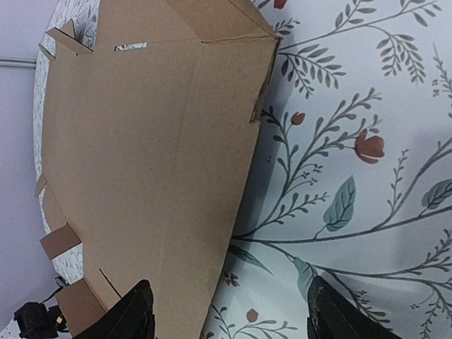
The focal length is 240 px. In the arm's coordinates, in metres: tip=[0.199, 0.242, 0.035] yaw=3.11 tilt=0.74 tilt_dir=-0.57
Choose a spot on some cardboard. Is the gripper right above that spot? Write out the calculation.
Cardboard: at (150, 137)
Spot straight below the gripper: (262, 268)
Gap right in the image ≈ -0.085 m
Gap up in the image ≈ 0.070 m
Image right, in the arm's axes = (cos(yaw), sin(yaw)) = (cos(3.11), sin(3.11)) = (-1.000, 0.032)
Image up, in the arm's axes = (-sin(yaw), cos(yaw)) = (-0.032, -1.000)
Move = gap right · image right + gap up · image up = -0.085 · (-1.000, 0.032) + 0.070 · (-0.032, -1.000) = (0.083, -0.073) m
Goal = tip + move = (0.199, 0.242) + (0.083, -0.073) = (0.282, 0.169) m
Length of the move = √(0.083² + (-0.073)²) = 0.111 m
Lined up (within 0.02 m)? 0.111 ≥ 0.02, so no
